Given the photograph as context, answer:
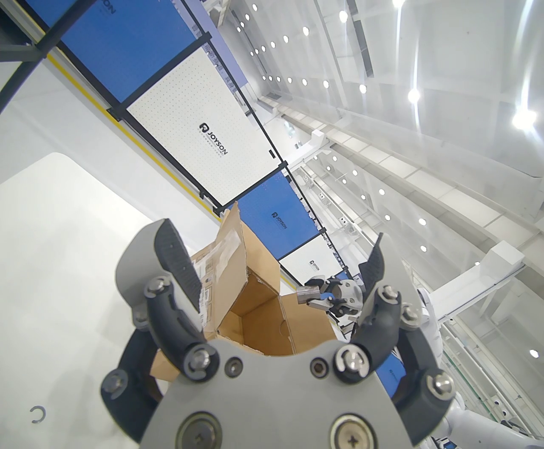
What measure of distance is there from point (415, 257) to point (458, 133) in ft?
13.609

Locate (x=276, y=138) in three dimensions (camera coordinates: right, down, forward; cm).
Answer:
(-4.3, -332.6, 785.3)

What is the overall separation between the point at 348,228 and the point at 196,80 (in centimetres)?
667.0

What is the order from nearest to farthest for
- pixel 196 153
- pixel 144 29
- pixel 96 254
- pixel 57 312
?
1. pixel 57 312
2. pixel 96 254
3. pixel 144 29
4. pixel 196 153

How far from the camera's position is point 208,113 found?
214.7cm

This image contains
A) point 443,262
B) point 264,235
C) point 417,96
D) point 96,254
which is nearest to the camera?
point 96,254

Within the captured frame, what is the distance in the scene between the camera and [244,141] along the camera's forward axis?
7.893ft

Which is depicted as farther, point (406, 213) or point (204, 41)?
point (406, 213)

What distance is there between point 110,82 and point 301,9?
22.161 feet

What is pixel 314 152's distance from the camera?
27.387 ft

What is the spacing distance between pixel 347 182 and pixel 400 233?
2.831m

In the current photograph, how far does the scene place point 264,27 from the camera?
705.0 centimetres

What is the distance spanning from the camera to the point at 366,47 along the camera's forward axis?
5147 millimetres

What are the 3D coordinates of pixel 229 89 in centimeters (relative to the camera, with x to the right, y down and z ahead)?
(-50.7, -140.8, 207.2)

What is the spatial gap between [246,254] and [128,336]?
320 millimetres

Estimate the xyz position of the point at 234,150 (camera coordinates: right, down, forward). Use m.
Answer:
(-0.522, -0.892, 2.441)

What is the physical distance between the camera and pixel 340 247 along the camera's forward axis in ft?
23.241

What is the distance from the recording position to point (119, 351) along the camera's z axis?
1.041ft

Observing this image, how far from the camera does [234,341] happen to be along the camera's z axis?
585 millimetres

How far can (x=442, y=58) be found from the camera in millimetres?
3857

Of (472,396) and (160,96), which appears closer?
(160,96)

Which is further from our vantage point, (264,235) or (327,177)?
(327,177)

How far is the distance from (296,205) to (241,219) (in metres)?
0.864
